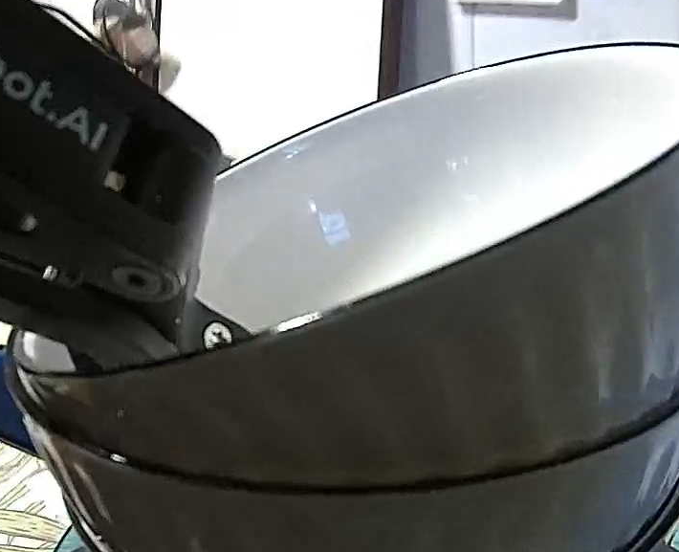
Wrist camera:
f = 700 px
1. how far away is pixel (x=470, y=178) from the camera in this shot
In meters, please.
0.146
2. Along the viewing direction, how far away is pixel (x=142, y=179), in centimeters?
7.3
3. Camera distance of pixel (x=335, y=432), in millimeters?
65
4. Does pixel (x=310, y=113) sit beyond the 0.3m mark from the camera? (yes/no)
yes
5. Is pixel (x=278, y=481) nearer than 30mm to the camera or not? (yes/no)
no
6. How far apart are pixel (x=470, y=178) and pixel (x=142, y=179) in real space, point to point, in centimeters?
8.8
